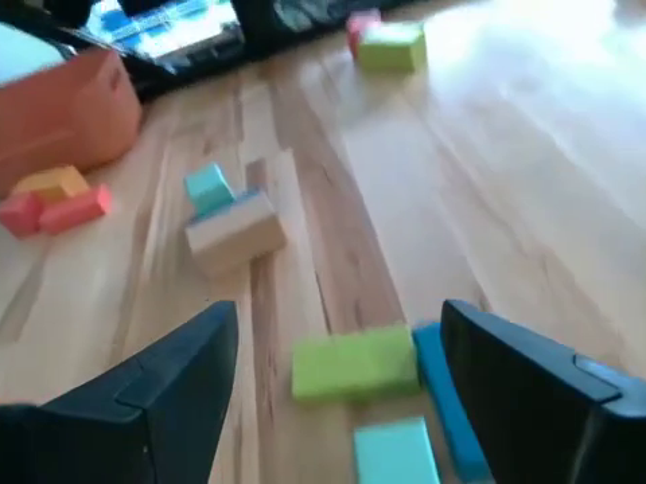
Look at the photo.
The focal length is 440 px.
**Give me the range from the camera to the spot at pixel (281, 347). A rough figure will do.**
10 in.

**does the spot at pixel (509, 36) exceed 8 in in distance from the camera**
Yes.

**7.8 in: is the spot at pixel (477, 409) farther than that from the camera?**
No.

**How far away does the spot at pixel (469, 371) sit from the point where this was shot? A rough figure will do.**
4 in.

**Pick the nearer of the spot at pixel (592, 75) and the spot at pixel (86, 188).**
The spot at pixel (592, 75).

**What's the z-distance of the spot at pixel (155, 213) from the camera? A rough figure will do.**
15 in.

